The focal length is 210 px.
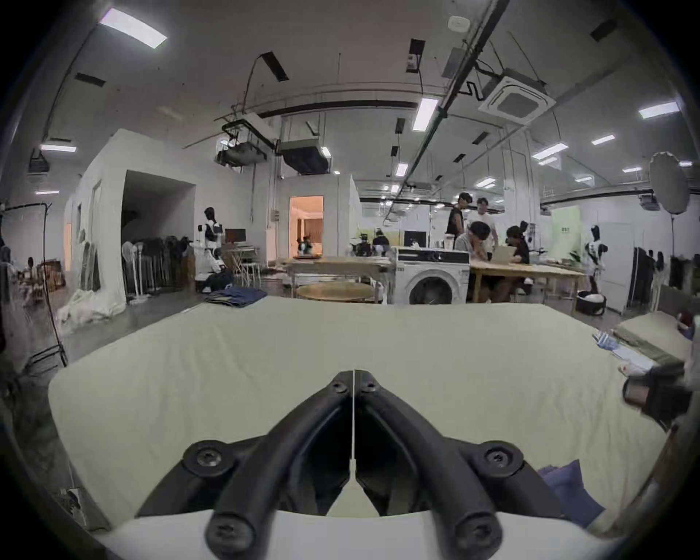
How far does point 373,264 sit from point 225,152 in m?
5.552

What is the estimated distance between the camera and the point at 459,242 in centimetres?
218.9

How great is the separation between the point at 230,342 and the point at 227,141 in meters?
6.262

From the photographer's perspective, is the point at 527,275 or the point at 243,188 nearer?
the point at 527,275

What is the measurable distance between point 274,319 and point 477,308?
3.195 ft

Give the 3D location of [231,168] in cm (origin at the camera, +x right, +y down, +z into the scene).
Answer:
(-368.5, -348.3, 514.9)

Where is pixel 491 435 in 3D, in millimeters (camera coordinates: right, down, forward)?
(238, 263, 231)

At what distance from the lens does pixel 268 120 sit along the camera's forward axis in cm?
477.7

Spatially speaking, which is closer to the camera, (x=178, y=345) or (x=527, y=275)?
(x=178, y=345)

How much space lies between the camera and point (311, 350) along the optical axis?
0.549 meters

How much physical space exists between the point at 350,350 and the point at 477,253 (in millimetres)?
2233

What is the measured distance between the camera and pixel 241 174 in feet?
17.318

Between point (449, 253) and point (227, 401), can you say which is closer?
point (227, 401)

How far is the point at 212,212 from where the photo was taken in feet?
10.073

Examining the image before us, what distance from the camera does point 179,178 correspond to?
3.085 m

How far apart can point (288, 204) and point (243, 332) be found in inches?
254.88

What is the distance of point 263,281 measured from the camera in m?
4.515

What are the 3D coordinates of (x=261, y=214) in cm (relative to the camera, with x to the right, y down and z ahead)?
(-264.3, -196.7, 566.5)

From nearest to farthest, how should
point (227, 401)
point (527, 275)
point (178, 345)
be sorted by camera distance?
point (227, 401) < point (178, 345) < point (527, 275)

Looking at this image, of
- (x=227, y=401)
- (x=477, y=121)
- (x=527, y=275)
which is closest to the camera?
(x=227, y=401)

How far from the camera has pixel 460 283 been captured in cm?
145.5

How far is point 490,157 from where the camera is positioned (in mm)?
5540

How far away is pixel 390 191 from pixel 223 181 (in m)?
6.033
